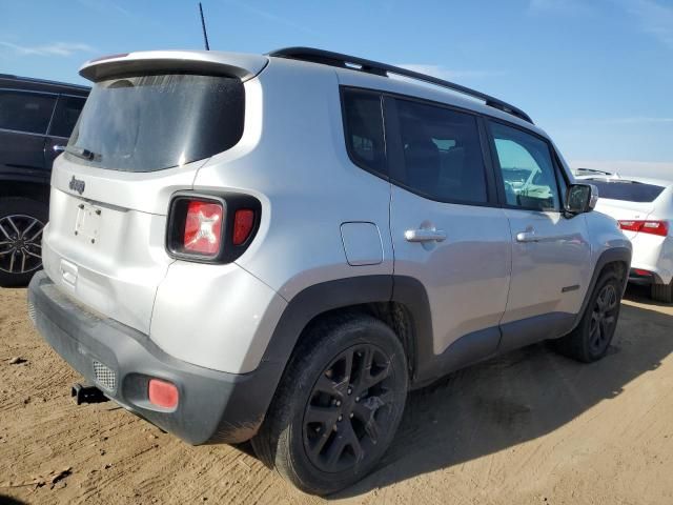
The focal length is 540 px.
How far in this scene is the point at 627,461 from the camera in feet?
9.80

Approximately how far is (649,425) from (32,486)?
137 inches

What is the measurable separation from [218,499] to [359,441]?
2.23 feet

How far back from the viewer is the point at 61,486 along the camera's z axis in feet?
7.68

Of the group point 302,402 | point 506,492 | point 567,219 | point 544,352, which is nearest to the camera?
point 302,402

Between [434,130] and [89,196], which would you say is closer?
[89,196]

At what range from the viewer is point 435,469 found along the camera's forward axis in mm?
2734

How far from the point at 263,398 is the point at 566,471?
5.82 ft

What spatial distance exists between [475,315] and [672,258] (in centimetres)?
498

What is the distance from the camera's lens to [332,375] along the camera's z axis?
7.84 ft

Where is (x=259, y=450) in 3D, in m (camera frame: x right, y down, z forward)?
(-0.33, 0.84, 2.30)

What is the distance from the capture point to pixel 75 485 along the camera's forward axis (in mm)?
2355

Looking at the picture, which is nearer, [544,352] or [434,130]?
[434,130]

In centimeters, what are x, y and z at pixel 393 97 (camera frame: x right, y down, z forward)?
(28, -77, 267)

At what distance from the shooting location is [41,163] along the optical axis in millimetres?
5012

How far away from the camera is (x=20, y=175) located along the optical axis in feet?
16.1

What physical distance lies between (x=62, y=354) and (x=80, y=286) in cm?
31

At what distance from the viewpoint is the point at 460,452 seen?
9.56 feet

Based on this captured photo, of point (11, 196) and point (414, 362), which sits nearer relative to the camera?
point (414, 362)

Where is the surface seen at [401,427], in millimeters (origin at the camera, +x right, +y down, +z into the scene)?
(372, 1008, 3107)

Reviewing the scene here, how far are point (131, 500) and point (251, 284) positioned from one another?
1152 mm

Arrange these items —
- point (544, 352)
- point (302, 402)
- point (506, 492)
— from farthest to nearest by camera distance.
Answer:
point (544, 352) → point (506, 492) → point (302, 402)

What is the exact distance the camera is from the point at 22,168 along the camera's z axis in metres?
4.91
